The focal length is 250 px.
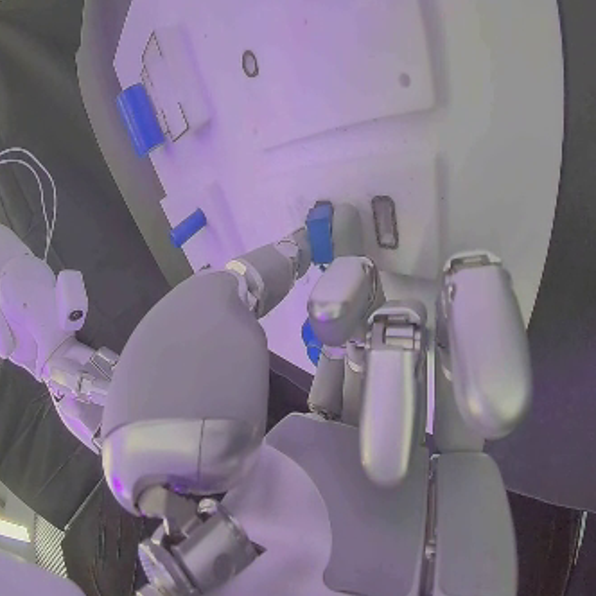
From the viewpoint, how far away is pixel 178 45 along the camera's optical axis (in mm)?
123

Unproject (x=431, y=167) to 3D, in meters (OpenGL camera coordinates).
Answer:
(0.054, 0.041, -0.083)

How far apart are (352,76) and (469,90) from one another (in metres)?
0.046

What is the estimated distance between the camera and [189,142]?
0.192 meters

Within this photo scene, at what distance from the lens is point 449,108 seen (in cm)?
7.0

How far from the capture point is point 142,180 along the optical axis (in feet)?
1.155

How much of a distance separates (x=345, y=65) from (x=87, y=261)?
1238mm

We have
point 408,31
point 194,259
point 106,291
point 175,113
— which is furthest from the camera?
point 106,291

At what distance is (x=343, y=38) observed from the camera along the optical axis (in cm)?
7.3

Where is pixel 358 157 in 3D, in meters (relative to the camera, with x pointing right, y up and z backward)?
(0.029, 0.054, -0.106)

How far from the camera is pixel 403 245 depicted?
11.2 cm

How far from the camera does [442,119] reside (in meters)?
0.074

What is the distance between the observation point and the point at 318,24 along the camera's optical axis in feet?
0.244

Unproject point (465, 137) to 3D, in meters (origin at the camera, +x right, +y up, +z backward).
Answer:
(0.065, 0.049, -0.072)

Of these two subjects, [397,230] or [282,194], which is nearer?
[397,230]

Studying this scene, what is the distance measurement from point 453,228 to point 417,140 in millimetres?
37

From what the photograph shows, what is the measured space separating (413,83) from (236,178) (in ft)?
0.468

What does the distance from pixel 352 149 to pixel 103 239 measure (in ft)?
3.889

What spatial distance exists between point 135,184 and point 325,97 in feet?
1.489

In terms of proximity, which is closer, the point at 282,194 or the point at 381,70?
the point at 381,70

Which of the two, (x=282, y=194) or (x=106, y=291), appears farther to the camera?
(x=106, y=291)

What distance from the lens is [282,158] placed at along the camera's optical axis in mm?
136

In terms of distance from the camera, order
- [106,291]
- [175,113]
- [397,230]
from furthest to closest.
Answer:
[106,291]
[175,113]
[397,230]
